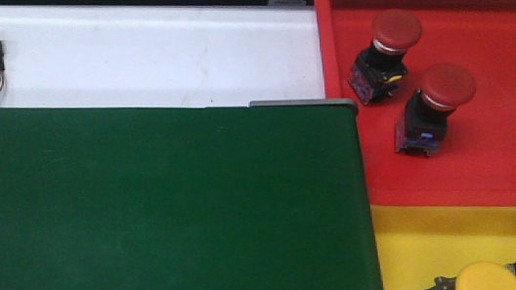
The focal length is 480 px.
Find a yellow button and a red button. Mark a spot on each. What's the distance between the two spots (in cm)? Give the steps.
Yellow button: at (484, 284), depth ≈ 28.6 cm
Red button: at (397, 28), depth ≈ 37.2 cm
Offset across the image ≈ 18.3 cm
Depth offset = 37.2 - 28.6 = 8.6 cm
Total distance = √(offset across the image² + depth offset²) = √(18.3² + 8.6²) = 20.2 cm
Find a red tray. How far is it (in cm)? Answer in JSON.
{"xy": [469, 25], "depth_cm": 47.3}
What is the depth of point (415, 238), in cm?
37.8
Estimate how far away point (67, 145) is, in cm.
34.0
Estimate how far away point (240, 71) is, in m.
0.454
